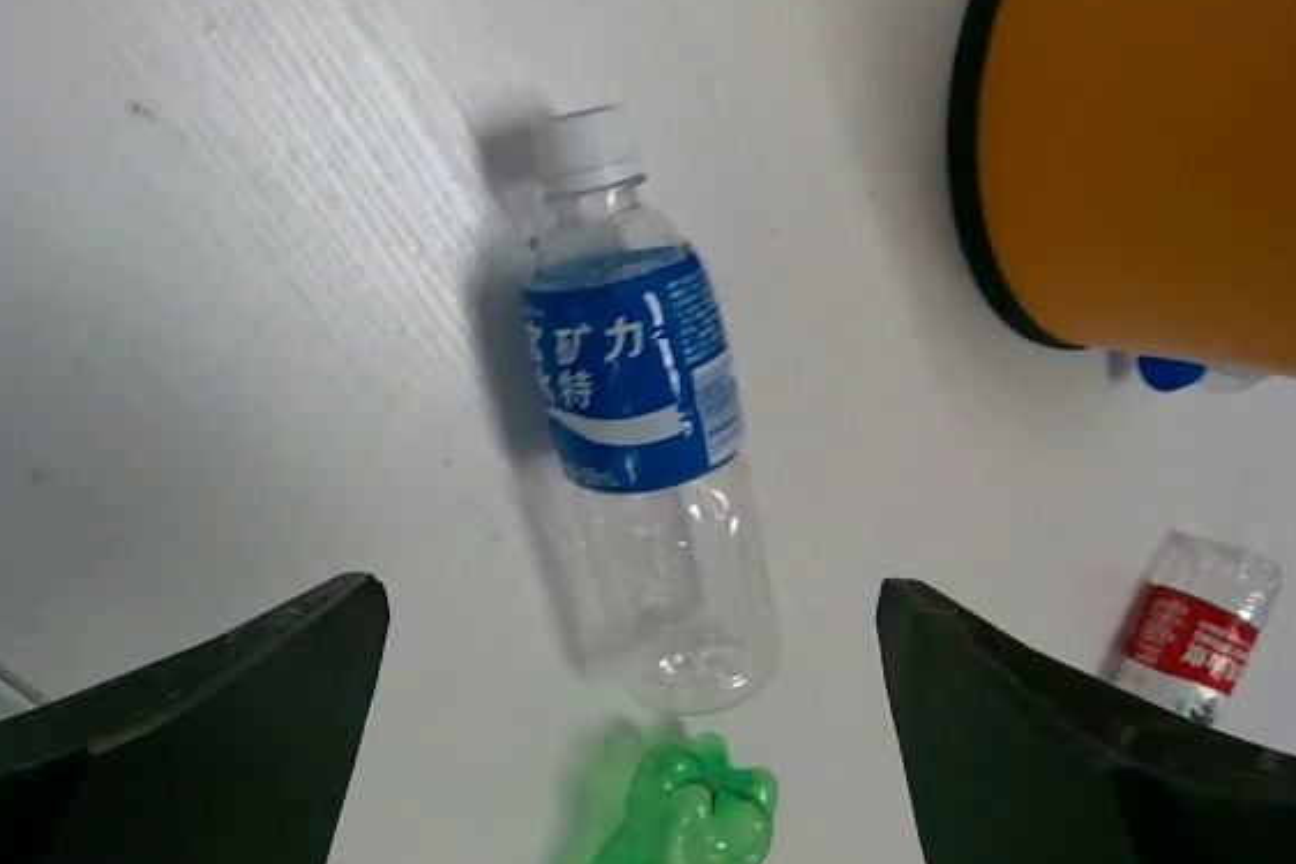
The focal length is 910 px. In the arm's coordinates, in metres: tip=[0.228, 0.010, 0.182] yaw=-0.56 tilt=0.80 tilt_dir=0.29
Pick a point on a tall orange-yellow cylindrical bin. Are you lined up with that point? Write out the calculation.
Tall orange-yellow cylindrical bin: at (1181, 107)
Spot straight below the gripper: (339, 405)
Error right in the picture ~ 0.265 m
Error up in the picture ~ 0.094 m
Picture right, in the arm's axes = (cos(yaw), sin(yaw)) = (cos(-0.56), sin(-0.56)) = (0.847, -0.531)
Picture up, in the arm's axes = (-sin(yaw), cos(yaw)) = (0.531, 0.847)
Move = error right * picture right + error up * picture up = 0.265 * (0.847, -0.531) + 0.094 * (0.531, 0.847) = (0.274, -0.061) m
Goal = tip + move = (0.228, 0.010) + (0.274, -0.061) = (0.502, -0.051) m
Length of the move = sqrt(0.274**2 + (-0.061)**2) = 0.281 m
Lined up (within 0.02 m)? 0.281 >= 0.02, so no
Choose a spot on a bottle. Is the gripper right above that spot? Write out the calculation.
Bottle: at (623, 326)
Spot straight below the gripper: (339, 405)
Error right in the picture ~ 0.071 m
Error up in the picture ~ 0.027 m
Picture right, in the arm's axes = (cos(yaw), sin(yaw)) = (cos(-0.56), sin(-0.56)) = (0.847, -0.531)
Picture up, in the arm's axes = (-sin(yaw), cos(yaw)) = (0.531, 0.847)
Move = error right * picture right + error up * picture up = 0.071 * (0.847, -0.531) + 0.027 * (0.531, 0.847) = (0.074, -0.015) m
Goal = tip + move = (0.228, 0.010) + (0.074, -0.015) = (0.302, -0.005) m
Length of the move = sqrt(0.074**2 + (-0.015)**2) = 0.076 m
Lined up (within 0.02 m)? 0.076 >= 0.02, so no
